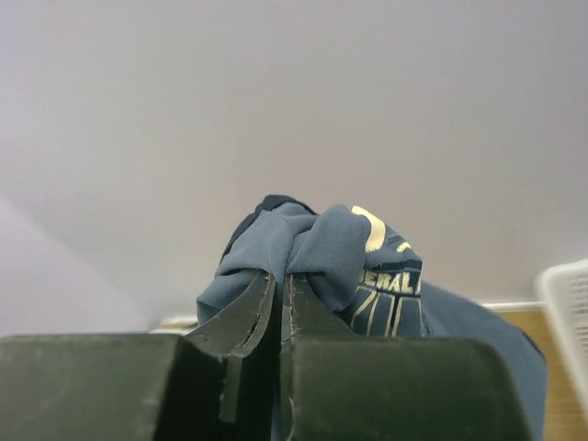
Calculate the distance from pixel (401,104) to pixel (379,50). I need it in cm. 7.0 centimetres
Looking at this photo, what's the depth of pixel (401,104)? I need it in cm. 43.1 centimetres
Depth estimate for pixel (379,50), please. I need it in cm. 39.3 centimetres
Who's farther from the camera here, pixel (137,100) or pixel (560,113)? pixel (137,100)
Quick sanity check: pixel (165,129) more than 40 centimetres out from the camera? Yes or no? yes
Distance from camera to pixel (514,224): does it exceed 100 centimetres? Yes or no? no
